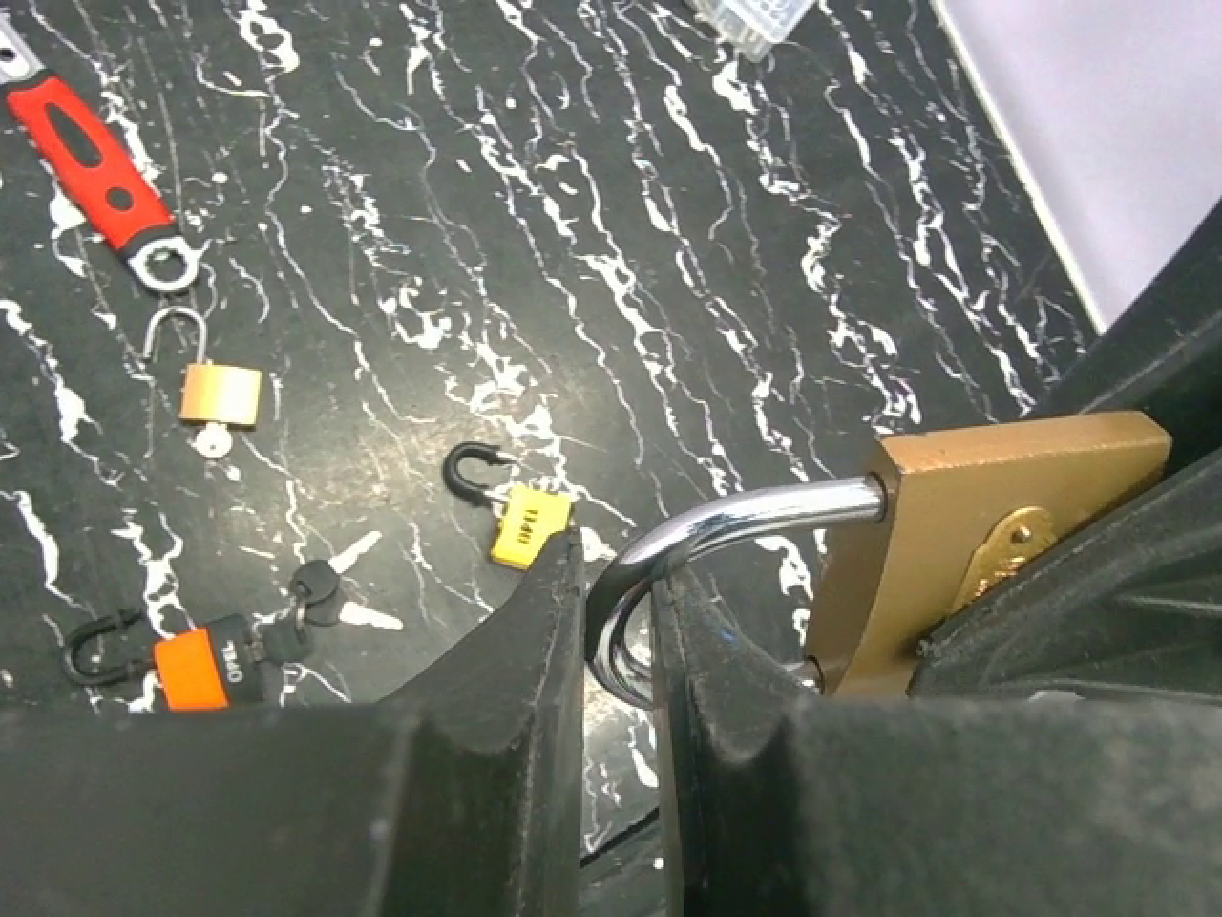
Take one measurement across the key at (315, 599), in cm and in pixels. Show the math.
Actual size: about 3.4 cm
Edges: (311, 562), (319, 625)
Size in the image = sqrt((319 - 311)^2 + (625 - 562)^2) = 64 px
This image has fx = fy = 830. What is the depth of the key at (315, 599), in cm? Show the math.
Distance = focal length * actual size / size in the image = 830 * 3.4 / 64 = 44.1 cm
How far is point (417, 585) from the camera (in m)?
0.469
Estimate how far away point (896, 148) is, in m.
0.663
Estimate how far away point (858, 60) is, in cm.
66.6
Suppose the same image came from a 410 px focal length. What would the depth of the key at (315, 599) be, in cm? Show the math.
Distance = focal length * actual size / size in the image = 410 * 3.4 / 64 = 21.8 cm
